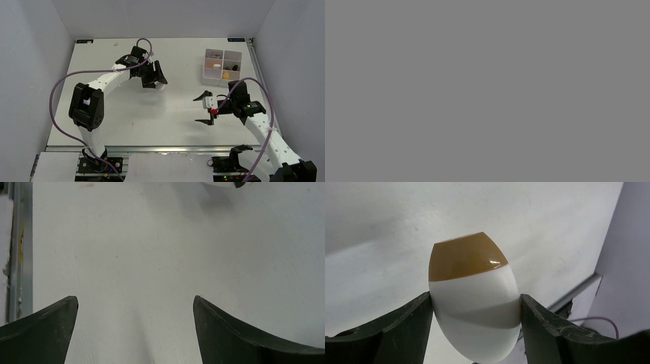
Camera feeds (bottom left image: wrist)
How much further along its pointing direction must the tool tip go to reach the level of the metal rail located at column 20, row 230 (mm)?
The metal rail located at column 20, row 230 is 225 millimeters ahead.

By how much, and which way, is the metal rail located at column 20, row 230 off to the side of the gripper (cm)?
Approximately 21.2 centimeters to the left.

